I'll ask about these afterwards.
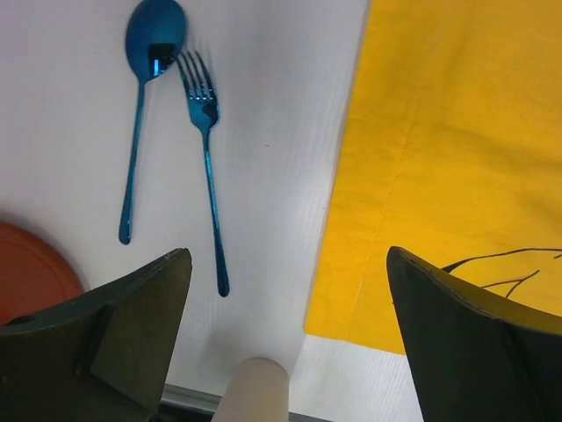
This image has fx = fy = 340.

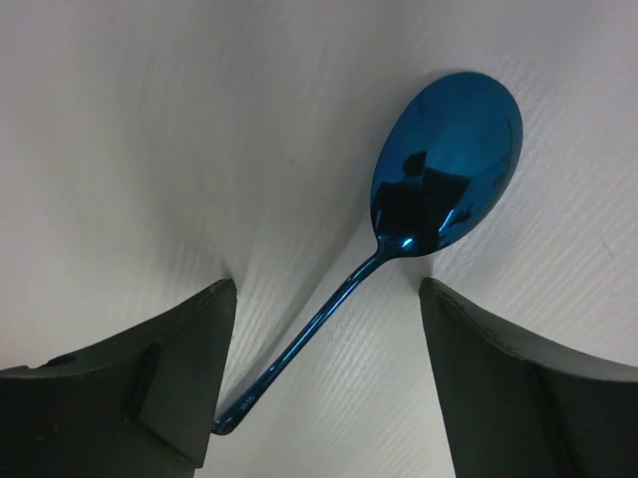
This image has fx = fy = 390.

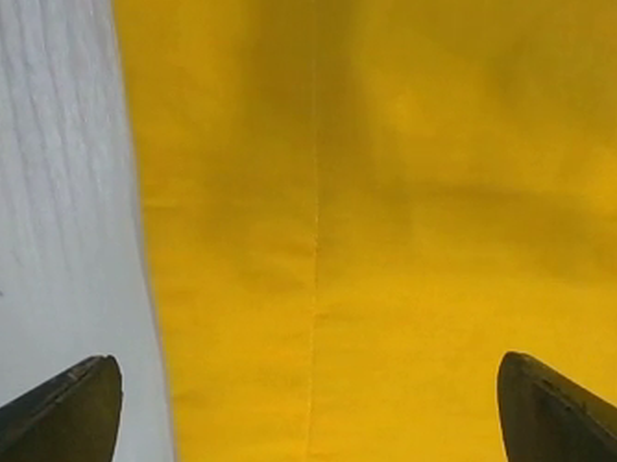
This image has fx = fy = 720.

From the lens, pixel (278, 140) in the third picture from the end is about 0.256 m away.
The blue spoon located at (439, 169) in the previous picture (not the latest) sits 0.114 m from the camera.
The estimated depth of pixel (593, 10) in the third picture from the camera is 0.158 m.
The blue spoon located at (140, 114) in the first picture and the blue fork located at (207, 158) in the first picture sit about 0.061 m from each other.
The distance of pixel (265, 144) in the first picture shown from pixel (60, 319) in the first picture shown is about 0.204 m.
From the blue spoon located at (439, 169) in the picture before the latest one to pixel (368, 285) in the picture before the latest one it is 0.055 m.
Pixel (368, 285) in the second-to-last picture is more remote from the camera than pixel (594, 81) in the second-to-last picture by 0.043 m.
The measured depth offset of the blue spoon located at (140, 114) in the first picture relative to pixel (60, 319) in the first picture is 0.190 m.
